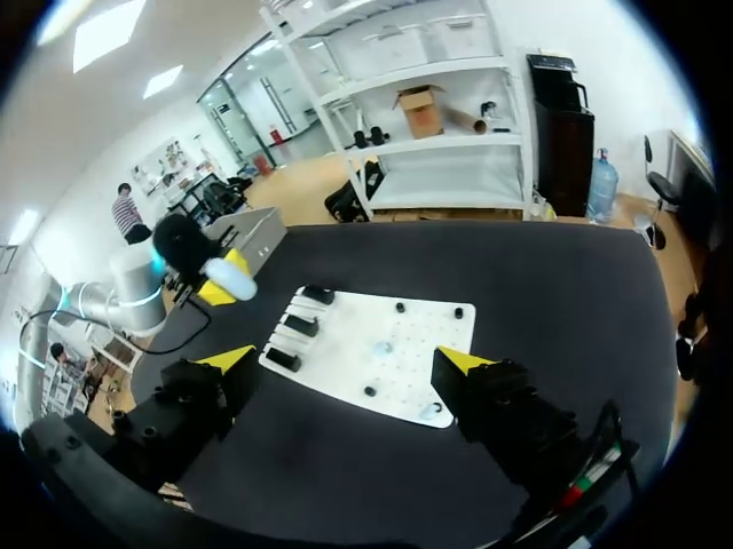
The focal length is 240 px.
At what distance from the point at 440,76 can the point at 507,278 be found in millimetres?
1528

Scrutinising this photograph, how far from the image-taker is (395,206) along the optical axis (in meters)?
1.647

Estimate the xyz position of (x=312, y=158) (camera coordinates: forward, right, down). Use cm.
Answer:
(371.8, -67.3, -181.1)

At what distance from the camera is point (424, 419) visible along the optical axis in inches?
8.51

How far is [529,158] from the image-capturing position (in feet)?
3.037

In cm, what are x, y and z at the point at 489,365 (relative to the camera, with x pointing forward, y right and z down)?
(7.5, 5.1, 3.7)

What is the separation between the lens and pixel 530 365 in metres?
0.205

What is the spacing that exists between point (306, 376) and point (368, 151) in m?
1.375

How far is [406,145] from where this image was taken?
1.230 metres

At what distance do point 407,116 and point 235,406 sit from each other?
4.575 feet

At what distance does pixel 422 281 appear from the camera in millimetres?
352

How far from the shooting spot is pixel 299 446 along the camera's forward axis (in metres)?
0.239

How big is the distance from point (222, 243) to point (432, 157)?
1818 mm

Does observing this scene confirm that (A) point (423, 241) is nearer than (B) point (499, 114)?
Yes

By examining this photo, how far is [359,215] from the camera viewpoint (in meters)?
1.830

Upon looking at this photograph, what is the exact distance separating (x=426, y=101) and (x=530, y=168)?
66.3 cm

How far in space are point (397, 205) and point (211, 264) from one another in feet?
5.111

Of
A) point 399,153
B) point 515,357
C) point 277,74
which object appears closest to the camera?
point 515,357

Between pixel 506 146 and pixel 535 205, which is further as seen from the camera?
pixel 506 146

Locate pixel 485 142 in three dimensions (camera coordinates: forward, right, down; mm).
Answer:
(996, 685, -646)

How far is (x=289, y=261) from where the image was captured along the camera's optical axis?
520 millimetres

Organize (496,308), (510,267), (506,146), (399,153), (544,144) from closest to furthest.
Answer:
(496,308), (510,267), (544,144), (506,146), (399,153)

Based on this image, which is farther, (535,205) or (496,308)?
(535,205)
